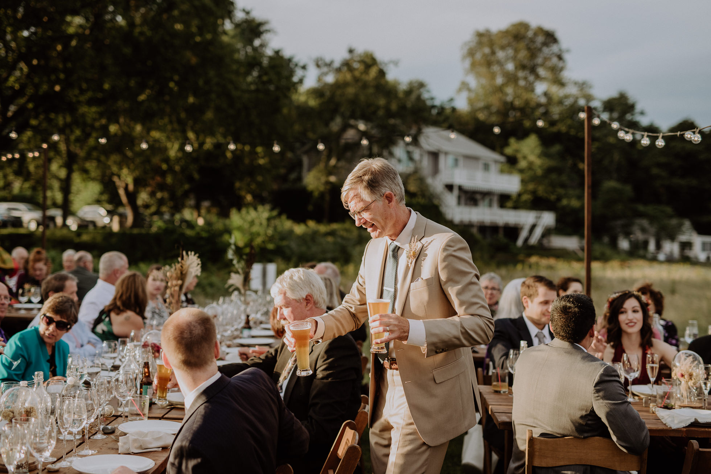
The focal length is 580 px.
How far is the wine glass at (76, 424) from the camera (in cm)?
240.8
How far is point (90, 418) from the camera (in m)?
2.57
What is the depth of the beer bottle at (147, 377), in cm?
365.8
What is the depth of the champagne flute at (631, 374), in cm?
390.0
